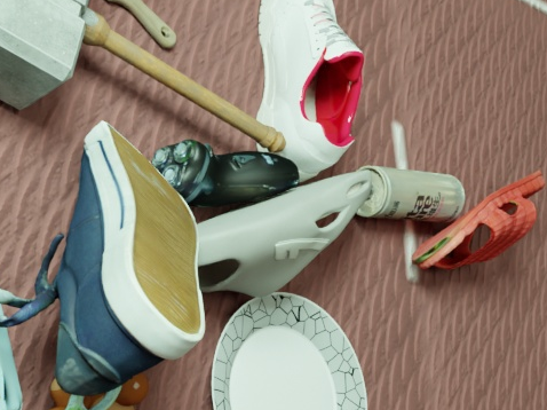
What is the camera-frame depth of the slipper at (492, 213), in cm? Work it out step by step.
Edges: (419, 268), (543, 177)
Physical span across the line of sight: about 17.2 cm
Span in pixels = sqrt((543 - 419)^2 + (268 - 177)^2) = 154 px
Focal length: about 1050 px
Depth = focal length * physical span / span in pixels = 1050 * 17.2 / 154 = 117.3 cm
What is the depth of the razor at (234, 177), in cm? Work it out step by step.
Edges: (151, 159), (298, 183)
Physical span across the line of sight: about 13.2 cm
Span in pixels = sqrt((298 - 151)^2 + (183 - 159)^2) = 149 px
Depth = focal length * physical span / span in pixels = 1050 * 13.2 / 149 = 93.0 cm
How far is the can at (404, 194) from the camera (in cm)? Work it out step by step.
Edges: (364, 201), (463, 207)
Physical span across the line of sight: about 10.6 cm
Span in pixels = sqrt((463 - 364)^2 + (207 - 201)^2) = 99 px
Depth = focal length * physical span / span in pixels = 1050 * 10.6 / 99 = 112.4 cm
